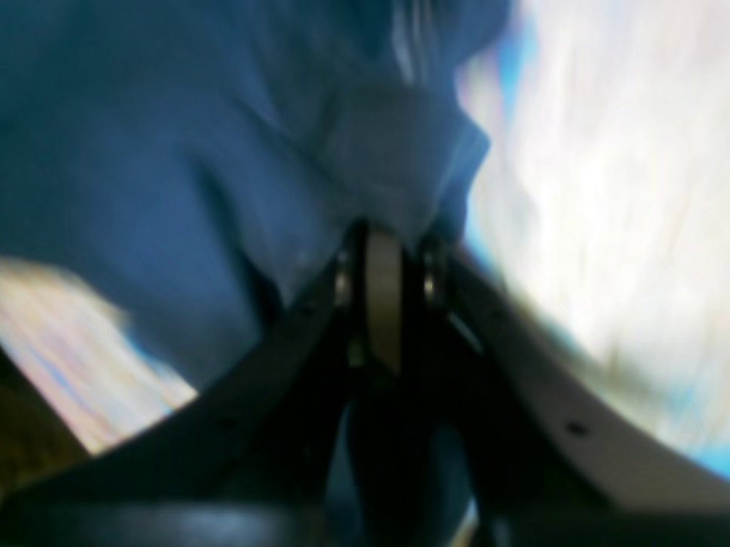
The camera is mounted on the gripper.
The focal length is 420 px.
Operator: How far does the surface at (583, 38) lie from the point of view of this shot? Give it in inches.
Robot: approx. 5.0 inches
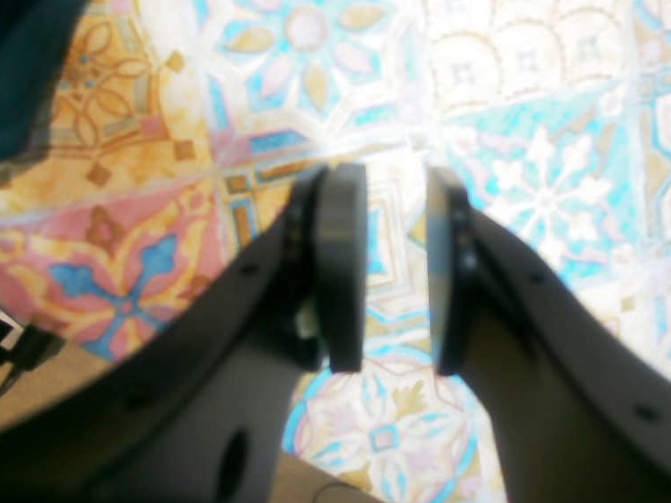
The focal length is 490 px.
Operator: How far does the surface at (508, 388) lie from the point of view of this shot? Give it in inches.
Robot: approx. 3.1 inches
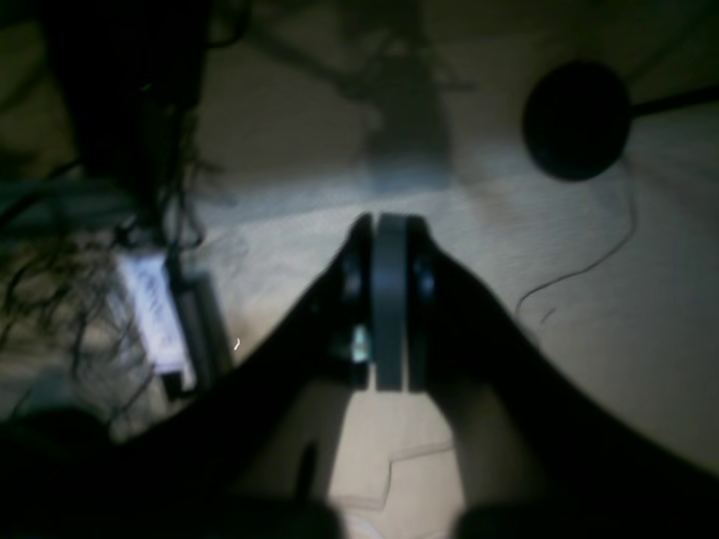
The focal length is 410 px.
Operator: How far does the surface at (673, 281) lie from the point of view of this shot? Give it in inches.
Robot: approx. 13.3 inches
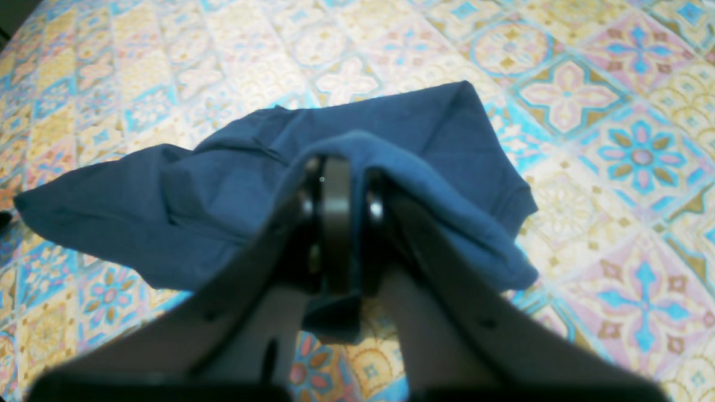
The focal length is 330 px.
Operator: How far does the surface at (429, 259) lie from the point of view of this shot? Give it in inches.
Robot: approx. 2.9 inches
